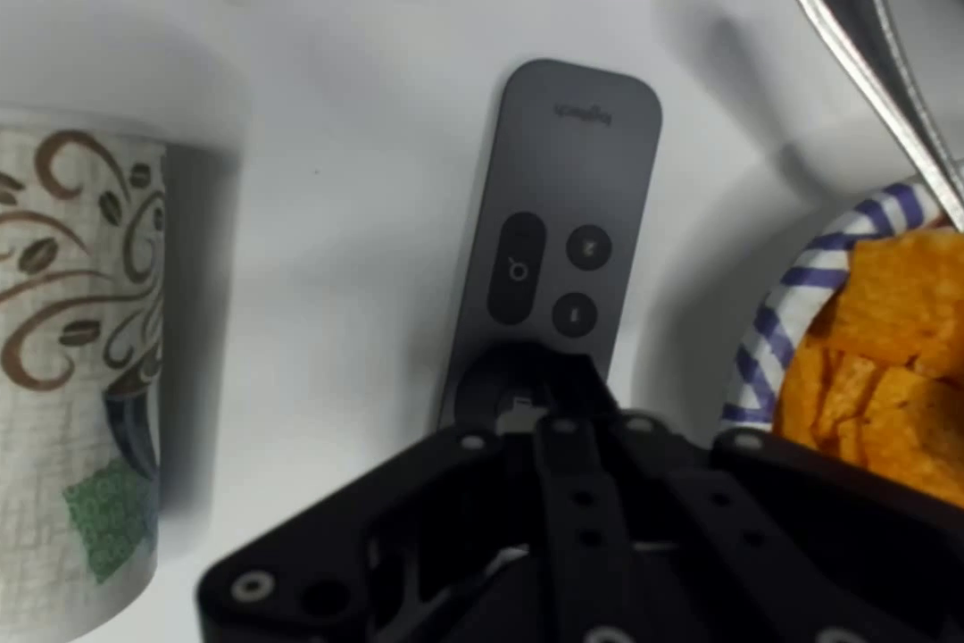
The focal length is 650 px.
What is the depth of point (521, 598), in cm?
8.6
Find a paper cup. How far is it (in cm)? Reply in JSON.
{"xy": [18, 357], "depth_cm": 12.6}
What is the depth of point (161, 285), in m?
0.160
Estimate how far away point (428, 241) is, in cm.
19.2
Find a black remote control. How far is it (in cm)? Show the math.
Pixel: (570, 169)
Endpoints: (471, 230), (632, 265)
Apparent span = sqrt((632 - 471)**2 + (265 - 230)**2) = 165 px
Real span ~ 4.7 cm
Distance = focal length * real span / apparent span = 650 * 4.7 / 165 = 18.5 cm
